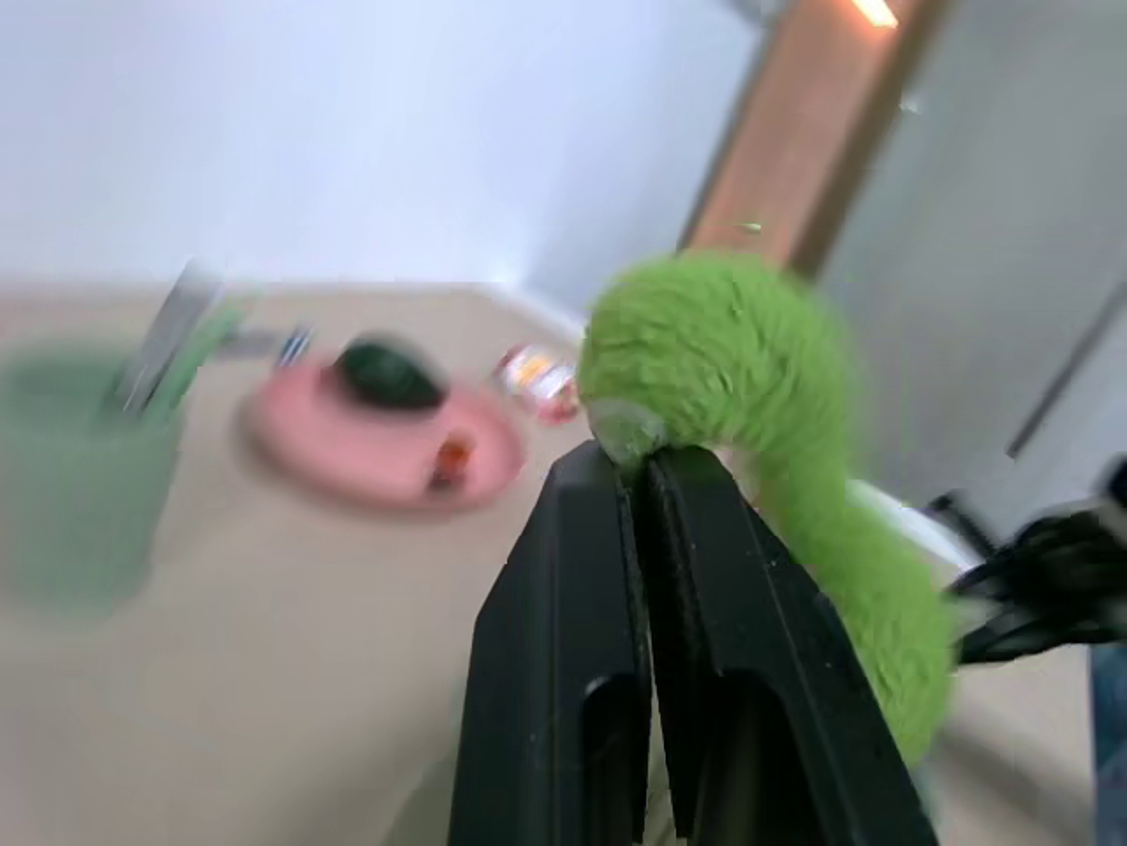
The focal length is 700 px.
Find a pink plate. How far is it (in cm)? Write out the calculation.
Pixel: (323, 450)
Opposite edges: (250, 416), (523, 461)
Size in the image = √((523 - 250)² + (461 - 416)²) = 277 px
Physical size ≈ 19.3 cm
Distance = focal length × physical size / size in the image = 700 × 19.3 / 277 = 48.8 cm
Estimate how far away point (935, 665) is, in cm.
11.1
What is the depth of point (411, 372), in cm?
52.0
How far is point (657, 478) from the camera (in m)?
0.081
